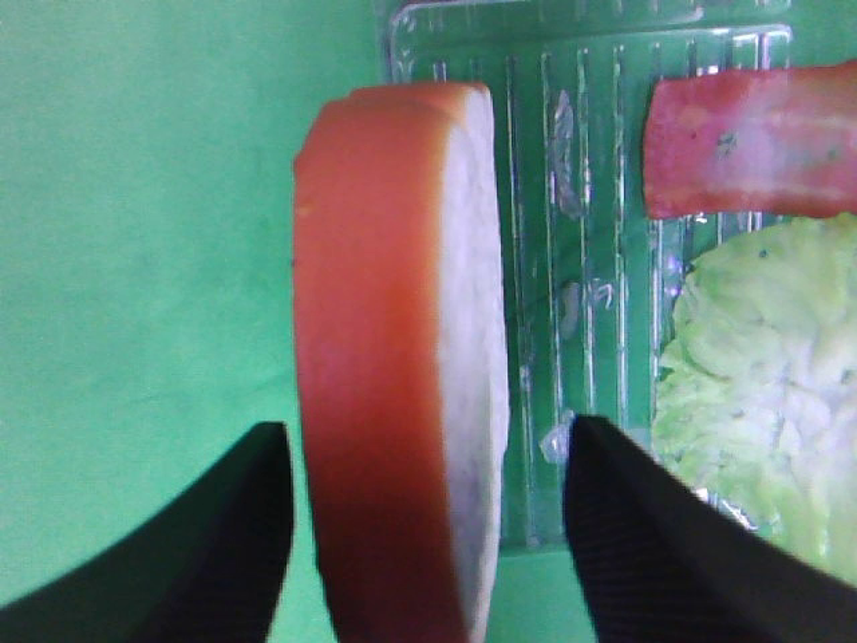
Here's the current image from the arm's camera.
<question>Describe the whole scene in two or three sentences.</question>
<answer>Two dark gripper fingers at the bottom of the view are on either side of a long, curved object that is orange-red on one side and whitish on the other. Behind it, a clear ribbed plastic tray rests on a green surface. At the right are a reddish strip and a pale green, leafy-looking piece that resembles lettuce or cabbage.</answer>
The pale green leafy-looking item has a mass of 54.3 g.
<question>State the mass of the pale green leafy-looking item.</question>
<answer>54.3 g</answer>
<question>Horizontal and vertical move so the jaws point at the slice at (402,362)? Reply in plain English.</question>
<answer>You point straight at the slice at (402,362) after moving 0.1in to the left and 1.5in up.</answer>
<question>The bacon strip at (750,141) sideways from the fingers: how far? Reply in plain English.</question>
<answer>Laterally, the bacon strip at (750,141) lies away from the gripper tips by 4.1in to the right.</answer>
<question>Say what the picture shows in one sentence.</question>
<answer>A close-up of a gripper at an orange-red and white object above a clear ribbed tray, with a reddish strip and a pale green leafy-looking item to the right.</answer>
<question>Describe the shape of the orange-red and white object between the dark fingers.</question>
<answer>Long and gently curved</answer>
